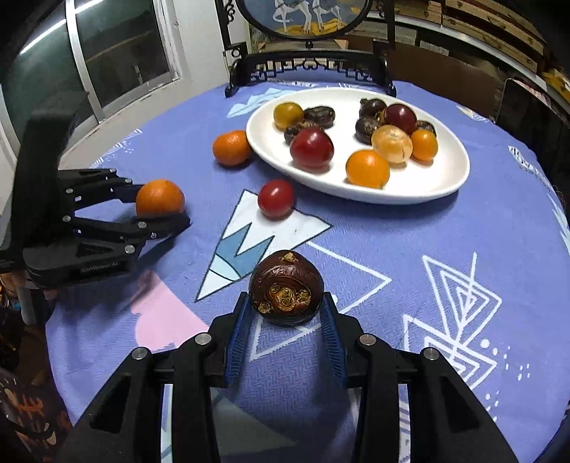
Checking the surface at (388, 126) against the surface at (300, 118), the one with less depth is the surface at (388, 126).
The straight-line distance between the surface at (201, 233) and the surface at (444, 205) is 22.4 centimeters.
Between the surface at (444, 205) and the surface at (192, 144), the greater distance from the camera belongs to the surface at (192, 144).
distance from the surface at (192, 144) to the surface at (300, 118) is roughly 16.2 centimeters
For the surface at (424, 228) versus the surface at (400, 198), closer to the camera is the surface at (400, 198).
